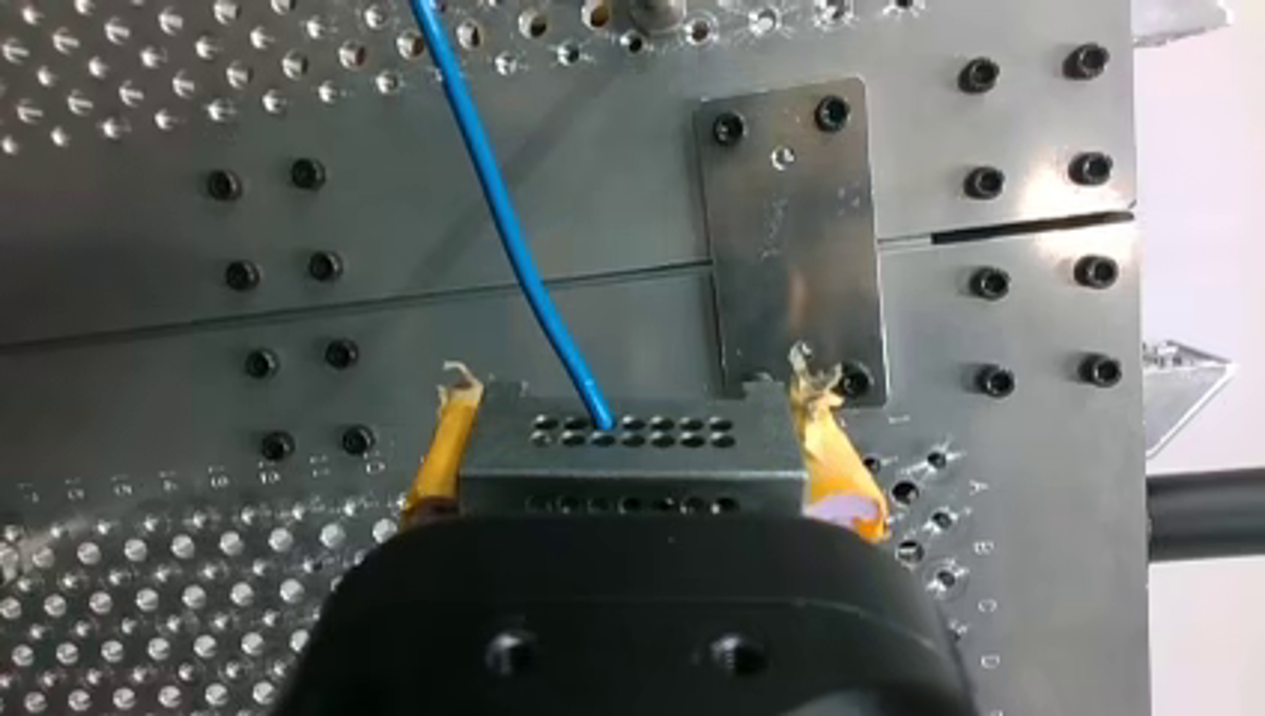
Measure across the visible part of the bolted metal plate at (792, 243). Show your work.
True size ≈ 5.2 cm
Opposite edges: (712, 254), (875, 240)
Apparent size = sqrt((875 - 712)^2 + (254 - 240)^2) = 164 px
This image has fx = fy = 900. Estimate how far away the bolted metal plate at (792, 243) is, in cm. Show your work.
Depth = focal length * true size / apparent size = 900 * 5.2 / 164 = 28.5 cm
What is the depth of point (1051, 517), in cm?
30.5
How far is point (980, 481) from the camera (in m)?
0.306
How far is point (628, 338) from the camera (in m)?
0.301
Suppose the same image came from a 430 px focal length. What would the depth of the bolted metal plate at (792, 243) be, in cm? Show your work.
Depth = focal length * true size / apparent size = 430 * 5.2 / 164 = 13.6 cm
